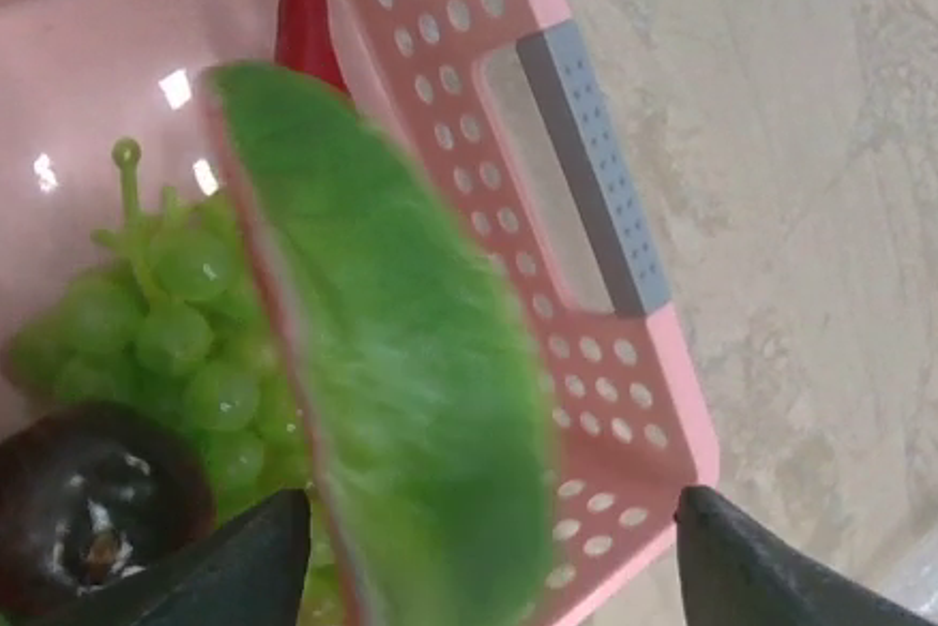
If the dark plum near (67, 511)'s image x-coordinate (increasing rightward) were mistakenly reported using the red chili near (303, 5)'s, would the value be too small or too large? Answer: too large
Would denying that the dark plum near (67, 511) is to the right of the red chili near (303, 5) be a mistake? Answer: no
